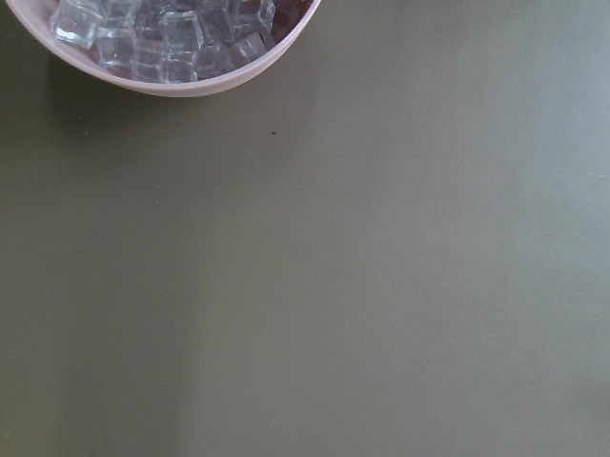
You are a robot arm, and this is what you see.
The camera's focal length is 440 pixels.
Work out which of the ice bowl at (200,88) and the point at (154,387) is closer to the camera. -> the ice bowl at (200,88)
Give me the range from the camera to the point at (383,326). Measure in meters. No need to be exact. -> about 0.35m
What's the distance between the point at (154,387) and the ice bowl at (200,88) (meters)? No need to be exact. -> about 0.23m
Say the depth of the point at (260,193). Measure in meters. No need to be exact. -> about 0.34m
What's the distance from my viewpoint to the point at (365,281) (meters)? No need to be exact. -> about 0.35m
How far away from the viewer does the point at (120,264) sit (meters)? No need to be exact. -> about 0.34m
Estimate how far the point at (383,326) lies from the point at (365,281) in the physical scene. Measure in meters. No need to be exact. -> about 0.04m
Give an estimate of the distance between the point at (274,335) and the point at (120,264). Measure in meters. No need to be exact. -> about 0.13m
